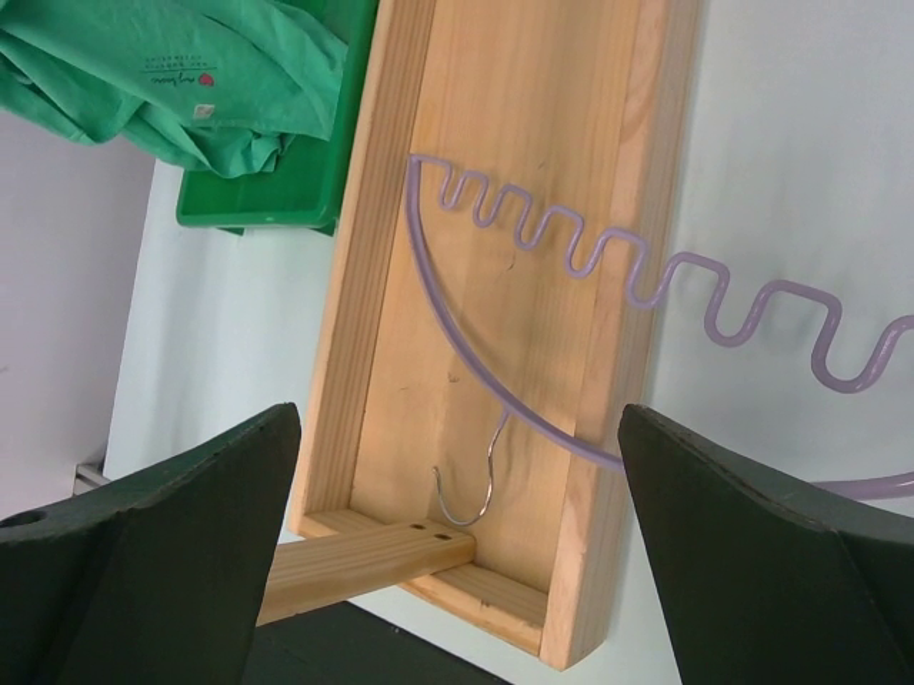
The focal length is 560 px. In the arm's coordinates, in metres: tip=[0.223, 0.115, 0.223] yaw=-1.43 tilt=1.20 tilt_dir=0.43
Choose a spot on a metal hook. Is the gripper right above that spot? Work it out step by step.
Metal hook: at (490, 455)
Where the gripper would land: (685, 437)
Gap right in the picture ≈ -0.129 m
Gap up in the picture ≈ -0.008 m
Picture right, in the arm's axes = (cos(yaw), sin(yaw)) = (cos(-1.43), sin(-1.43)) = (0.140, -0.990)
Picture up, in the arm's axes = (-sin(yaw), cos(yaw)) = (0.990, 0.140)
Move = gap right × picture right + gap up × picture up = -0.129 × (0.140, -0.990) + (-0.008) × (0.990, 0.140) = (-0.026, 0.127) m
Goal = tip + move = (0.223, 0.115) + (-0.026, 0.127) = (0.197, 0.242) m
Length of the move = √((-0.026)² + 0.127²) = 0.130 m
Lined up (within 0.02 m)? 0.130 ≥ 0.02, so no
